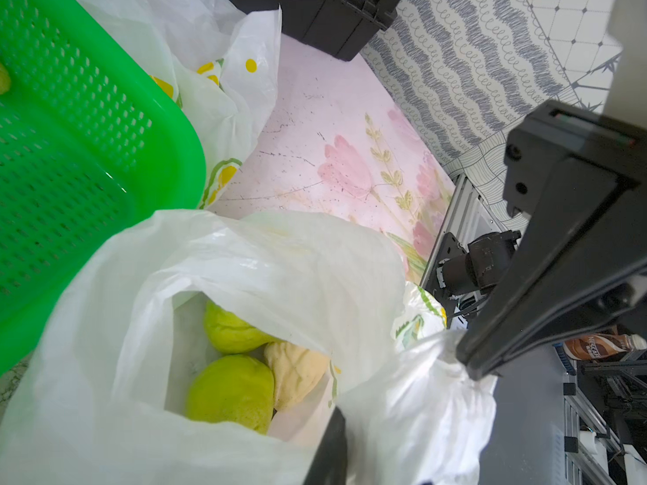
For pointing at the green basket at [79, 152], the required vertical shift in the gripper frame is up.
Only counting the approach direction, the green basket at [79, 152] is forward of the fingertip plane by 20.2 cm.
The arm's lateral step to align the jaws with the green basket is 25.0 cm left.
